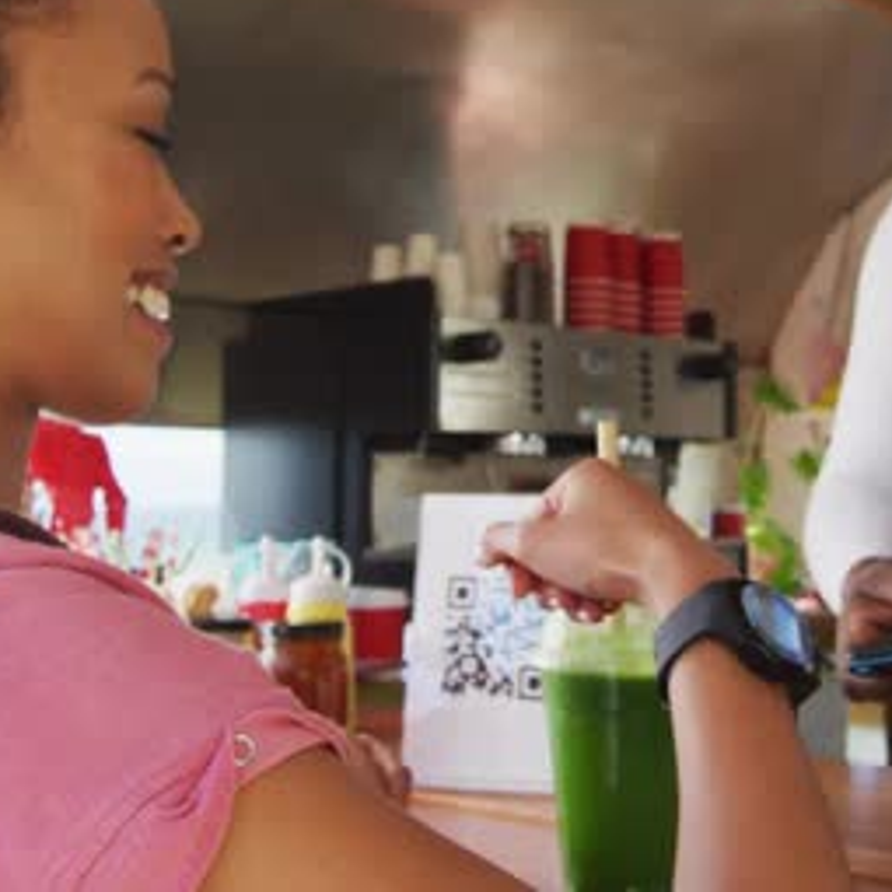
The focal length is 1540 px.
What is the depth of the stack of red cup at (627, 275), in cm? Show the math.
Endpoints: (626, 230), (627, 332)
Physical span ≈ 24.4 cm
Span in the image = √((627 − 626)² + (332 − 230)²) = 102 px
Distance = focal length × physical span ÷ span in the image = 1540 × 24.4 ÷ 102 = 368.4 cm
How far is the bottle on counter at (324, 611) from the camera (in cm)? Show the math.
Endpoints: (316, 537), (323, 711)
Physical span ≈ 15.6 cm
Span in the image = √((323 − 316)² + (711 − 537)²) = 174 px
Distance = focal length × physical span ÷ span in the image = 1540 × 15.6 ÷ 174 = 138.1 cm
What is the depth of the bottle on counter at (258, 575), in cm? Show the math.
Endpoints: (261, 537), (261, 625)
Physical span ≈ 9.4 cm
Span in the image = 625 − 537 = 88 px
Distance = focal length × physical span ÷ span in the image = 1540 × 9.4 ÷ 88 = 164.5 cm
